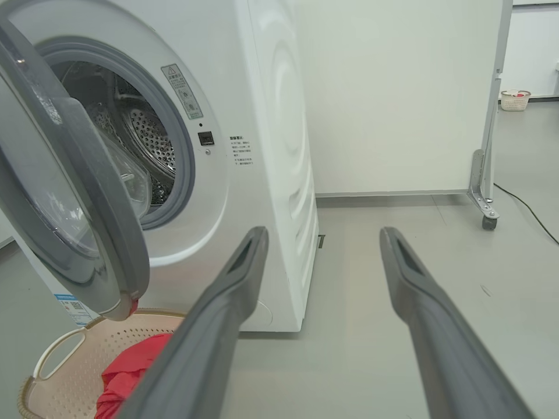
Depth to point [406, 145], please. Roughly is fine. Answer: 99 centimeters
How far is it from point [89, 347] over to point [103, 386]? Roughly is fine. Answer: 9 centimeters
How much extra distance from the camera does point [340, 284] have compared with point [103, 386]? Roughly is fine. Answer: 18 centimeters
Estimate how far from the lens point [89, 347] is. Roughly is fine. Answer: 59 centimeters
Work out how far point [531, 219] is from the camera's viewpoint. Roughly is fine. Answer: 88 centimeters
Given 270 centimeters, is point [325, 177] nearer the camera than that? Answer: Yep
